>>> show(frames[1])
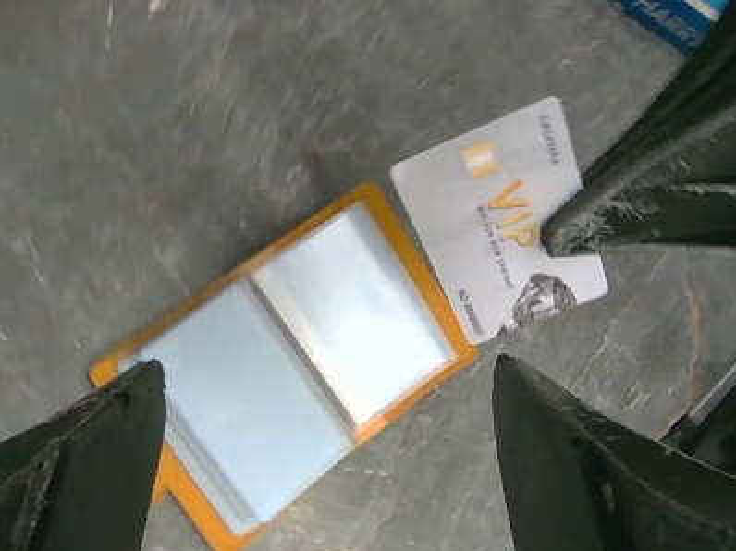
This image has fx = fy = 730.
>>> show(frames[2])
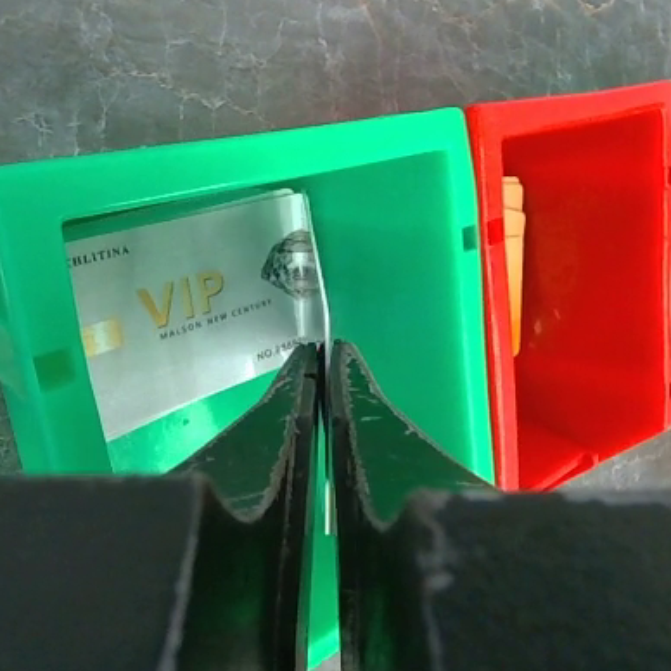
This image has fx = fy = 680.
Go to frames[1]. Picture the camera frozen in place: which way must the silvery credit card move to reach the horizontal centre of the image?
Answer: Left.
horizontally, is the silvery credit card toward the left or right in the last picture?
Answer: Left.
